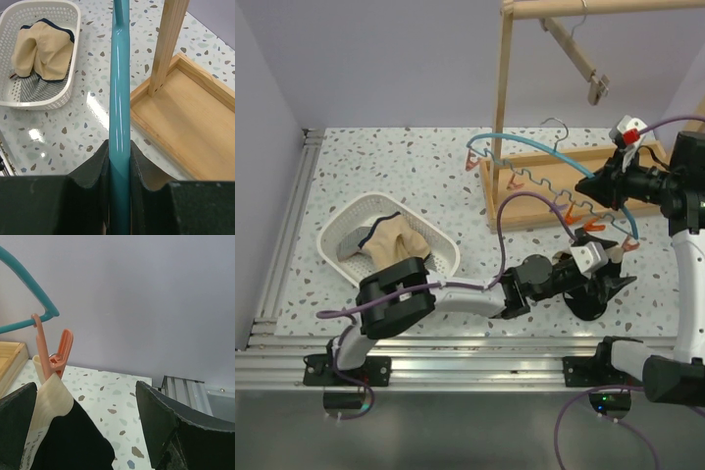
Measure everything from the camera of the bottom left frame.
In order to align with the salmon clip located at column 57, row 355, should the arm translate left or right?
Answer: Left.
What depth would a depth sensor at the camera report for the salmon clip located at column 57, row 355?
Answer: 16.4cm.
